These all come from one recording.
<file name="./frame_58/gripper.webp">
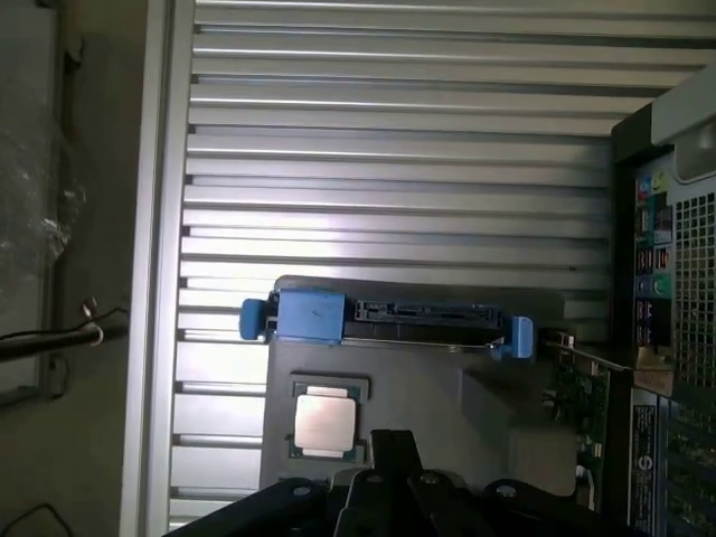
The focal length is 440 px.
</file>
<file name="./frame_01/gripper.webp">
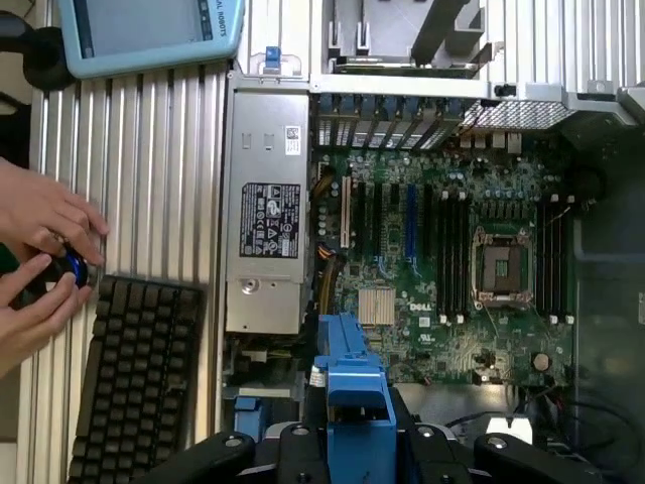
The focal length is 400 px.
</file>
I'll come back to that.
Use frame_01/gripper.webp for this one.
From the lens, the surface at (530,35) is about 524 millimeters away.
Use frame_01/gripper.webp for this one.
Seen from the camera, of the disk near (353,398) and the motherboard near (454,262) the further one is the motherboard.
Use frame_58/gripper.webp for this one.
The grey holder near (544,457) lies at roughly 185 millimeters from the camera.
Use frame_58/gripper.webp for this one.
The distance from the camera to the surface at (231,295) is 335 millimeters.
